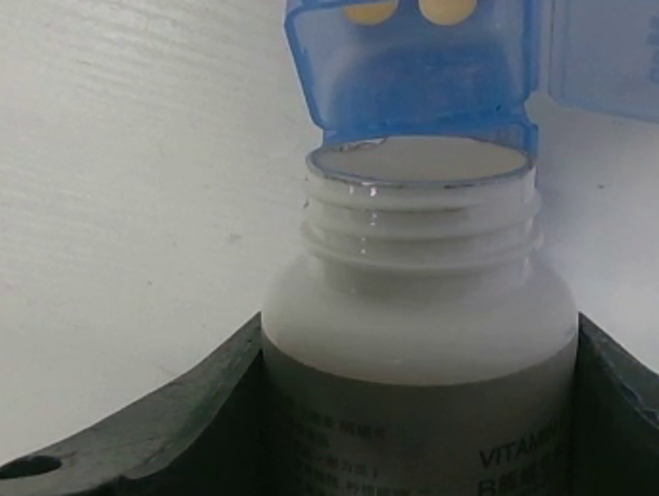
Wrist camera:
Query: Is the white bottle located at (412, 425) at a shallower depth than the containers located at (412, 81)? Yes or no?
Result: Yes
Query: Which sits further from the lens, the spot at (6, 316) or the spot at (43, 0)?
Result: The spot at (6, 316)
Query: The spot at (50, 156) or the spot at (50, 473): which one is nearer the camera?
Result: The spot at (50, 473)
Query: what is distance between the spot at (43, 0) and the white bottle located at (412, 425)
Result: Approx. 0.099 meters
